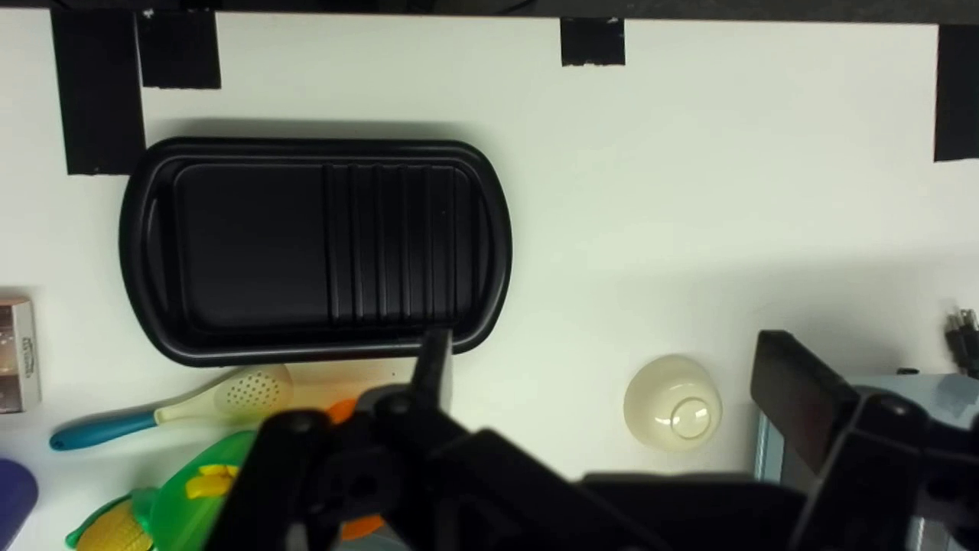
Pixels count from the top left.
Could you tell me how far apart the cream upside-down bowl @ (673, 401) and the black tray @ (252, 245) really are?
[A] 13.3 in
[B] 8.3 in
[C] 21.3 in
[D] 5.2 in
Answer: [A]
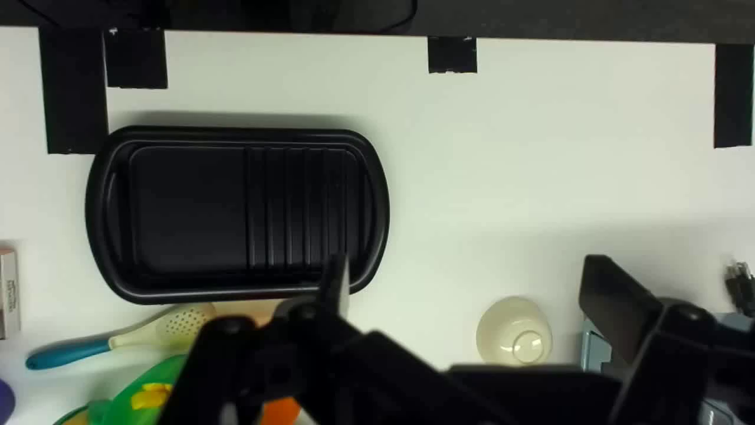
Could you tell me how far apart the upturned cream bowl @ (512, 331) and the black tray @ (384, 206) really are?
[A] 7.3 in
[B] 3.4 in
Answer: [A]
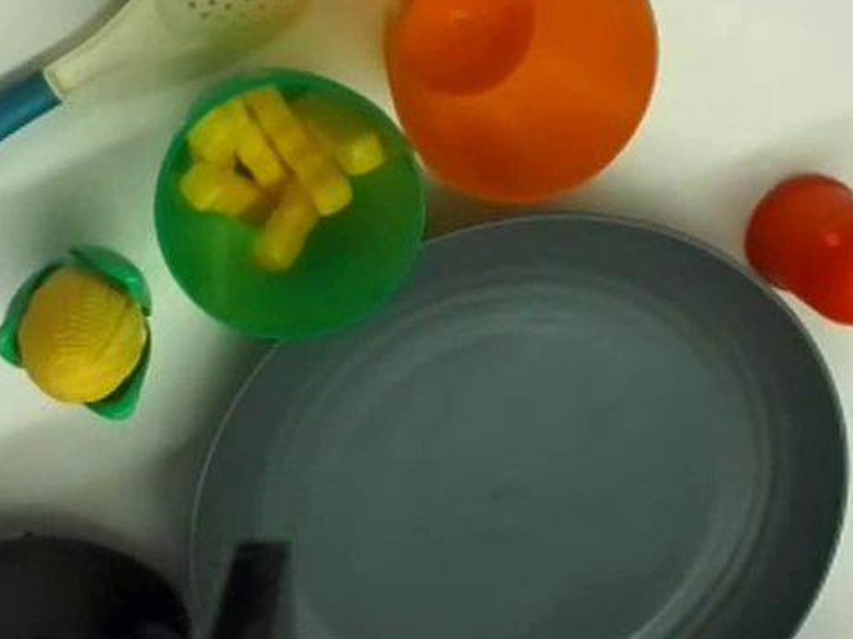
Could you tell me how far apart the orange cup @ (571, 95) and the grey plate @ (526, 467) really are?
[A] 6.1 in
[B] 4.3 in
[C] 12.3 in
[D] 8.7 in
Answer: [A]
